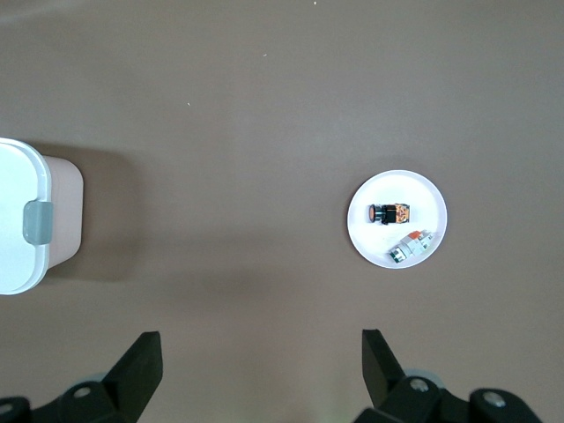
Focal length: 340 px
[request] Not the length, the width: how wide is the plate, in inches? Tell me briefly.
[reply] Approximately 7.4 inches.
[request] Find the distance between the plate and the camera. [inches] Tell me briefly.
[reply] 25.3 inches or so.
